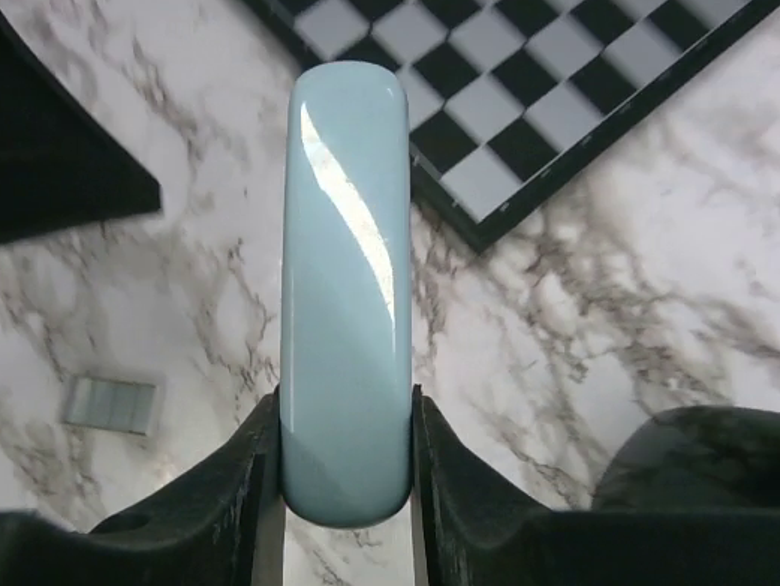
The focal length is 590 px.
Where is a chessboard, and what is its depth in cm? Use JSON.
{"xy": [527, 69], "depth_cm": 37.4}
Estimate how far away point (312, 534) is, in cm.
32.9
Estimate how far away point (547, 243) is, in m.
0.371
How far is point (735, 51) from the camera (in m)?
0.407
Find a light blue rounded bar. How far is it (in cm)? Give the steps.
Position in the image: (348, 304)
Opposite edges: (345, 62), (345, 526)
Apparent span = 526 - 62 = 464 px
Actual span ~ 10.2 cm
Depth = focal length * actual span / apparent span = 590 * 10.2 / 464 = 13.0 cm
